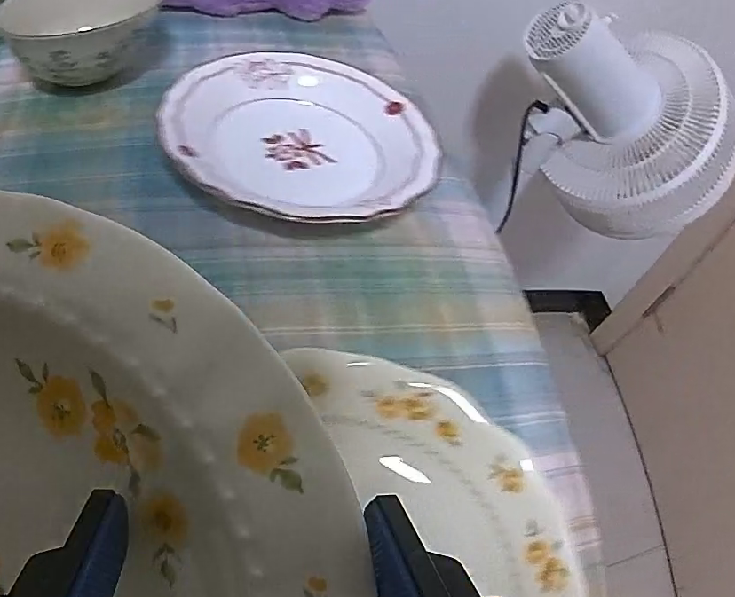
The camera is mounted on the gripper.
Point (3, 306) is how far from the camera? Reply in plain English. Looks like 10.0 centimeters.
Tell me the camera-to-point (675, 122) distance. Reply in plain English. Depth: 52.7 centimeters.
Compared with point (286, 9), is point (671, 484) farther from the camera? yep
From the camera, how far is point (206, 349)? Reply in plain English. It's about 10.7 centimeters away.
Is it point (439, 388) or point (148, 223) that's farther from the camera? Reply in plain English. Point (148, 223), I'd say.
